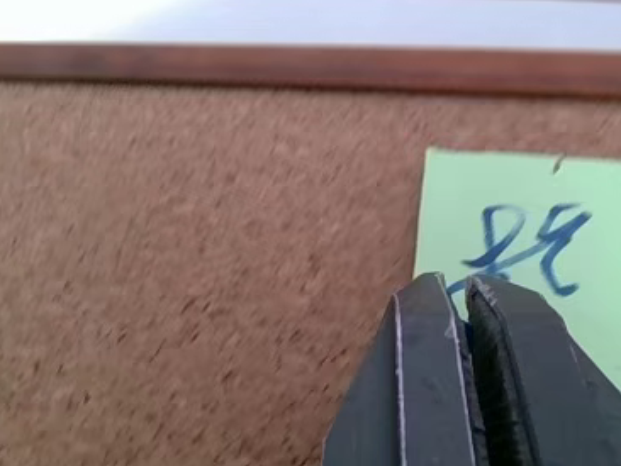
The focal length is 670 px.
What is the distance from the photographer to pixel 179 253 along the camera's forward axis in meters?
0.14

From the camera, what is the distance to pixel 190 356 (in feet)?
0.41

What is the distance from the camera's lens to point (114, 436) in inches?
4.55

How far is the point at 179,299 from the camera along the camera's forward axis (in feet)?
0.44

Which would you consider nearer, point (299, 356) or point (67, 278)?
point (299, 356)

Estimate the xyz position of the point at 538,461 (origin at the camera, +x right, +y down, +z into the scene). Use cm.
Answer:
(2.0, 2.0, 5.6)

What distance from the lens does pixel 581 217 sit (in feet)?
0.43

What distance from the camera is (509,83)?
0.17 meters

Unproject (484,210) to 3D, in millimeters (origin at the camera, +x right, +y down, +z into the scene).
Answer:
(36, -5, 138)

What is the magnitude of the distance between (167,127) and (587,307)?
0.11 meters

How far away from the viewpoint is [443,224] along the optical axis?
0.14m

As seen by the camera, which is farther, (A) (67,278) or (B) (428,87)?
(B) (428,87)

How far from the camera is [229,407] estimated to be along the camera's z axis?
11.6 centimetres

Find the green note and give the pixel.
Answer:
[567,309]

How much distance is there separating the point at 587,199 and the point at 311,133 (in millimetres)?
68

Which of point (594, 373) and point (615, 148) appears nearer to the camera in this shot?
point (594, 373)

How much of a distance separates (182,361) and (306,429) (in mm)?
28

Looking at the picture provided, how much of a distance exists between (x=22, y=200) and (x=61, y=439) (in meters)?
0.07
